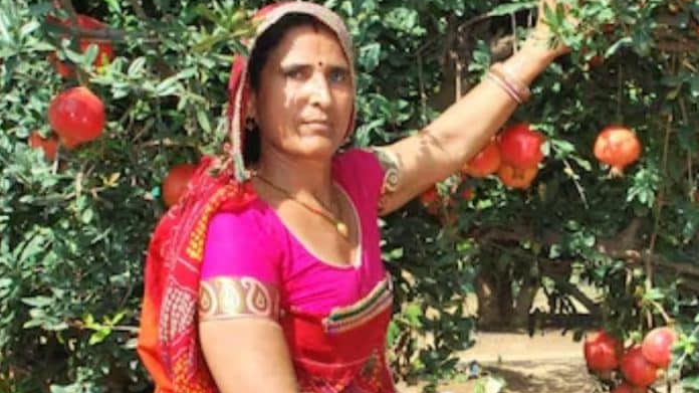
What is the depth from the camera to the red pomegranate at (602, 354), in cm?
450.8
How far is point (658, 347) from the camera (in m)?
4.176
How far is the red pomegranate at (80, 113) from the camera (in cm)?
317.2
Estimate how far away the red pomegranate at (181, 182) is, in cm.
359.0
